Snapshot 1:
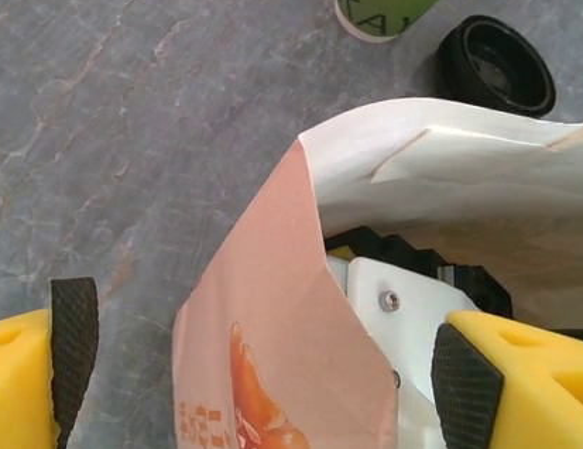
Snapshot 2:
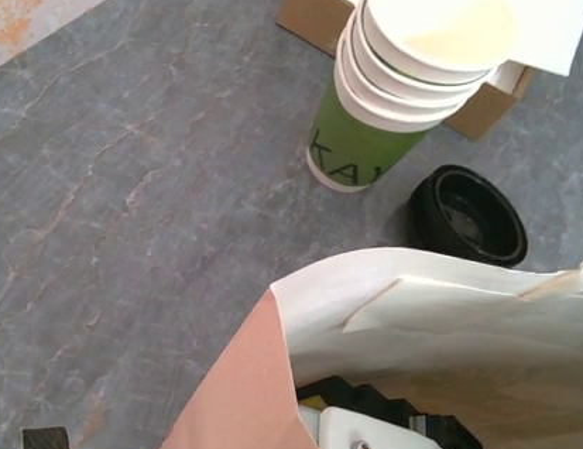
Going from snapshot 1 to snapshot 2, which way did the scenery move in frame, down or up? Down
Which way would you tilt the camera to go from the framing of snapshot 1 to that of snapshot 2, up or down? Up
